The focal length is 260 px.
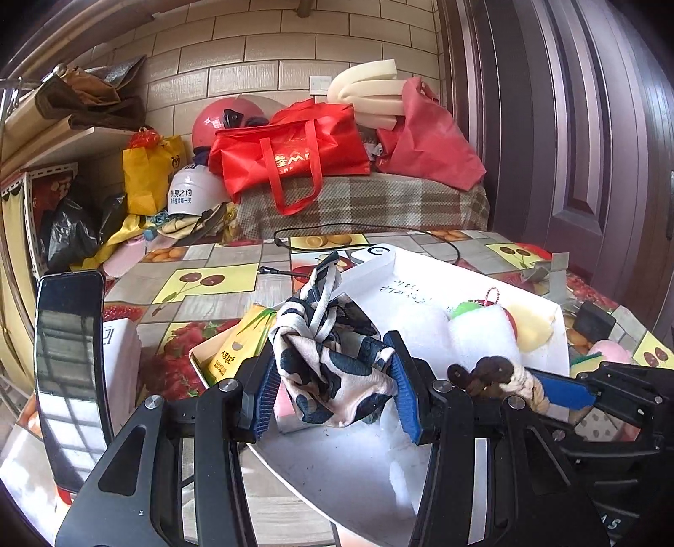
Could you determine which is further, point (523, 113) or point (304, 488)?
point (523, 113)

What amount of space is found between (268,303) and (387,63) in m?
0.711

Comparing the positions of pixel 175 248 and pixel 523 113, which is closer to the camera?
pixel 175 248

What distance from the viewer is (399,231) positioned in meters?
0.587

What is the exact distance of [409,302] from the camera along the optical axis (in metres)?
0.304

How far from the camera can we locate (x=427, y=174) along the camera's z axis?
25.28 inches

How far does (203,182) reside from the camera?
2.126 ft

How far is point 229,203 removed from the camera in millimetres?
714

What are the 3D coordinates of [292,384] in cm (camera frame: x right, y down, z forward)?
(-1.4, 3.8, 8.4)

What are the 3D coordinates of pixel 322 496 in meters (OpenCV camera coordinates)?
(-0.006, 0.129, 0.112)

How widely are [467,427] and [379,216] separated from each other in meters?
0.657

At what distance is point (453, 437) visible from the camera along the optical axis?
0.053 m

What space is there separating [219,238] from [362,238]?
0.399 m

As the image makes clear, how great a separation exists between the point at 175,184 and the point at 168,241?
0.182 m

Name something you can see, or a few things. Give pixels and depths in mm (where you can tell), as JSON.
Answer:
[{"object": "yellow tissue pack", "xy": [242, 345], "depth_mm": 161}, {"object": "crumpled black-and-cream patterned cloth", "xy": [332, 362], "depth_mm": 85}, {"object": "white tray", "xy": [370, 471], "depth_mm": 126}, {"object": "phone", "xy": [67, 370]}]

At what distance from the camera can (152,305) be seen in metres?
0.300

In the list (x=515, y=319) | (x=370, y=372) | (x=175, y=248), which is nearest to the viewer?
(x=370, y=372)

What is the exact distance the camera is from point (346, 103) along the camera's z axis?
2.070 ft
